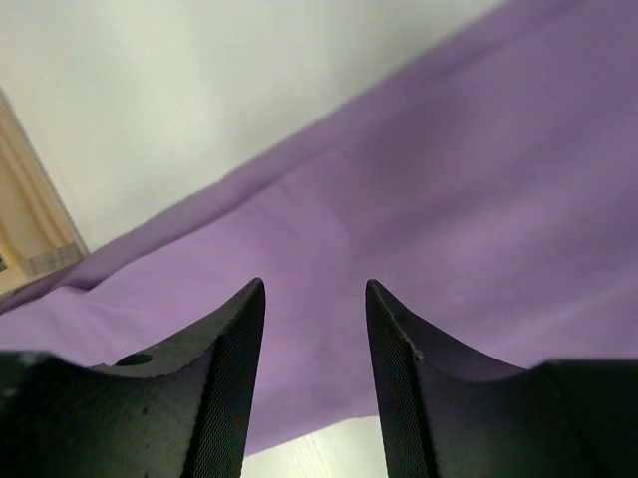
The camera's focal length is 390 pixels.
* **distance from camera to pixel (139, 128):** 263 millimetres
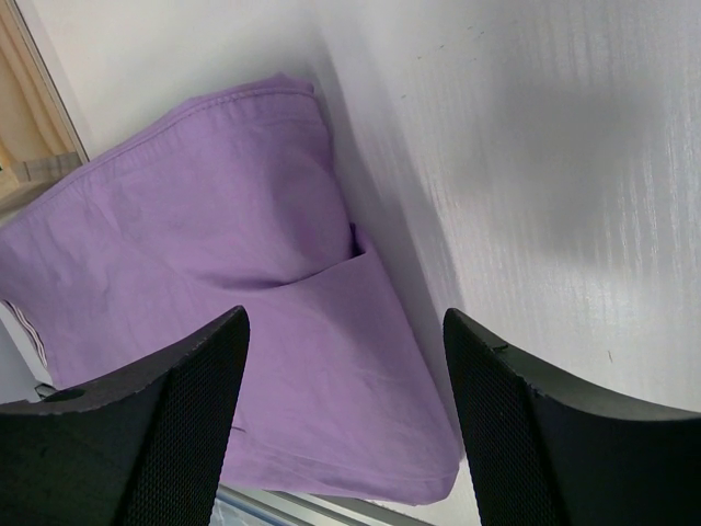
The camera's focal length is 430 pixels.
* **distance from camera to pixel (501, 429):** 92 millimetres
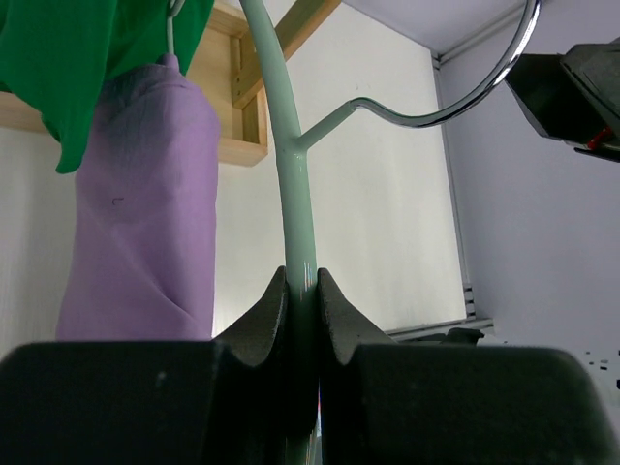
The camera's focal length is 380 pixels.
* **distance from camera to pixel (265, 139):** 564 millimetres
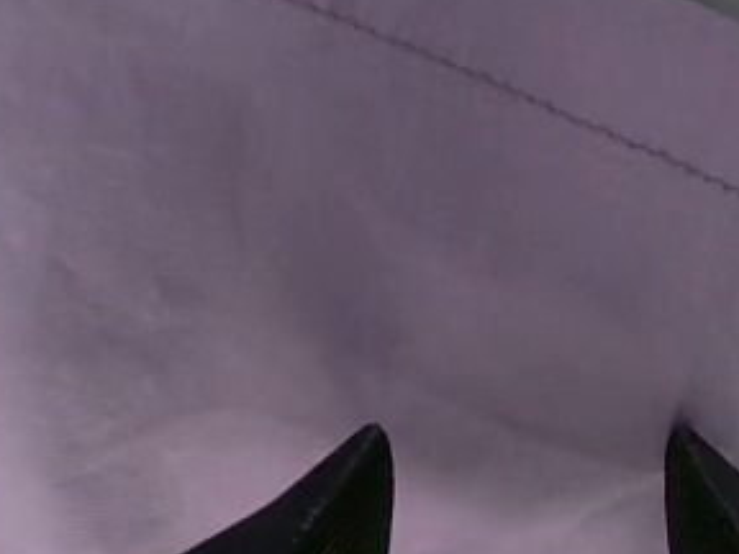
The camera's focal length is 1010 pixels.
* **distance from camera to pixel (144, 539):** 179 millimetres
